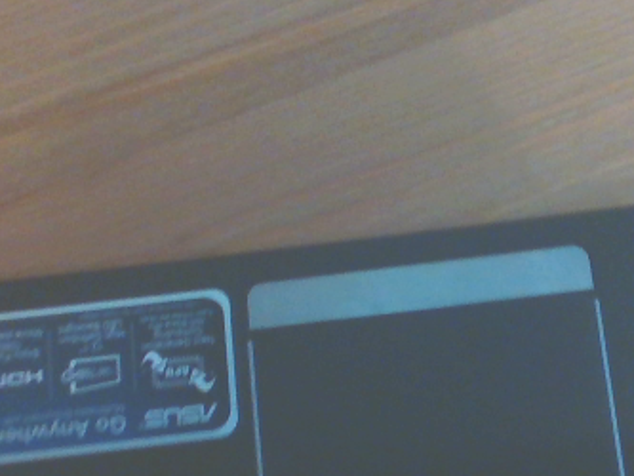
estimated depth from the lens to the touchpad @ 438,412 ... 11 inches.
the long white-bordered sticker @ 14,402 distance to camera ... 11 inches.
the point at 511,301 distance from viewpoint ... 11 inches.
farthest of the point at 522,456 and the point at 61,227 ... The point at 61,227.
